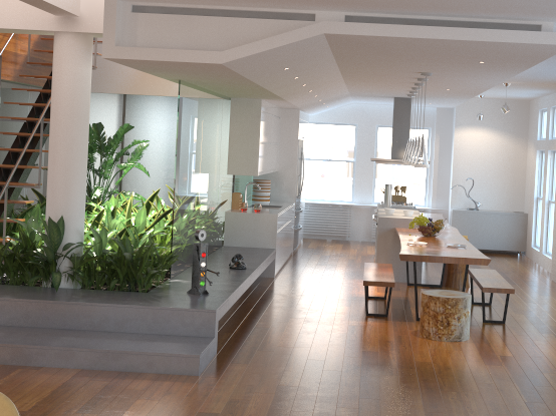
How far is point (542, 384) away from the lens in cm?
663

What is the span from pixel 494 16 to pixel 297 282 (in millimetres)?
5574

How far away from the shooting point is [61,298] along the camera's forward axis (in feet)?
24.3

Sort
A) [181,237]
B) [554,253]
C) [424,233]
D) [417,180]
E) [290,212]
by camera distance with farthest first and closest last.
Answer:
[417,180] > [290,212] > [554,253] > [424,233] > [181,237]

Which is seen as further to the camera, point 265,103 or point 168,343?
point 265,103

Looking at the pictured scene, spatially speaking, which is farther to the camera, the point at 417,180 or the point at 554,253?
the point at 417,180

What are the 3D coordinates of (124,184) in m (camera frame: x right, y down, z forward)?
(-2.06, -0.32, 12.26)

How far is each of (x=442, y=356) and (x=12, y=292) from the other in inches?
142

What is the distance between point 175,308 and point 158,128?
5393 mm

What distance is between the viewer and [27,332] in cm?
711

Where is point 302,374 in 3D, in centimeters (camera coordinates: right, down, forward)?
(19, 124, 670)

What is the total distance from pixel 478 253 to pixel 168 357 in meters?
3.73

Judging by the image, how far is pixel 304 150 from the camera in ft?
49.8

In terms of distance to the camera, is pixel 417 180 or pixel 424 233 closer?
pixel 424 233

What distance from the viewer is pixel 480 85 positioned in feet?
34.0

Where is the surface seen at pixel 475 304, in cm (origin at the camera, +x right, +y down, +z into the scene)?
(224, 110, 1003)

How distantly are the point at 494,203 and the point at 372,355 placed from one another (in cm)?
882

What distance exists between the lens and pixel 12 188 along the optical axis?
362 inches

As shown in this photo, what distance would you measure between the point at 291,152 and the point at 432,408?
8.24m

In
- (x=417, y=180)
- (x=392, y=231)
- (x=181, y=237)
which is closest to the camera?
(x=181, y=237)

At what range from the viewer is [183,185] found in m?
8.89

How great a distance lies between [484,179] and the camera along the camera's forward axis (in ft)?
51.0

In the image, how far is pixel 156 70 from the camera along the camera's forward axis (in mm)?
7516
